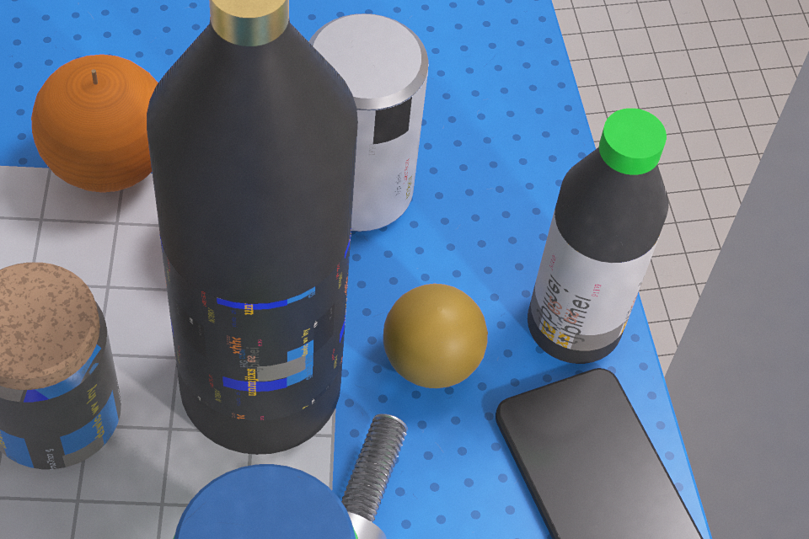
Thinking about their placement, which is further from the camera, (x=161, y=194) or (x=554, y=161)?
(x=554, y=161)

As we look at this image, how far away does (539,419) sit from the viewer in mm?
817

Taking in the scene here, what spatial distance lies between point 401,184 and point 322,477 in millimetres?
174

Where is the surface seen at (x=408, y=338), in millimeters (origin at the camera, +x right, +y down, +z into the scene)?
(2, 37, 793)

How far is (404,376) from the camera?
2.655 ft

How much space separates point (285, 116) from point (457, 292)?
23.8cm

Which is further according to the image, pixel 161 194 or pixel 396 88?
pixel 396 88

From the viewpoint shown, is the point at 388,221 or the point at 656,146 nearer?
the point at 656,146

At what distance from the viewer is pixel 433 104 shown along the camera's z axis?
940 millimetres

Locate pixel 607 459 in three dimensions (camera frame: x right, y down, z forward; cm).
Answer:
(10.8, 10.2, 80.7)

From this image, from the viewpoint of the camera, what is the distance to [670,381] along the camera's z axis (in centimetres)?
170.4

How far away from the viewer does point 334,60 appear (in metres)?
0.794

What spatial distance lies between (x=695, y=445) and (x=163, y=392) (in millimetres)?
946

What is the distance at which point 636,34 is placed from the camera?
221.1 centimetres

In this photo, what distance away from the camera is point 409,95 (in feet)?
2.588

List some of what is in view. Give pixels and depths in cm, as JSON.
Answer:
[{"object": "jar", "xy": [53, 368], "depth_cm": 70.9}]

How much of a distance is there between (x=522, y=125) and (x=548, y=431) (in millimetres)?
215

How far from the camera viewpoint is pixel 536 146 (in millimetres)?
927
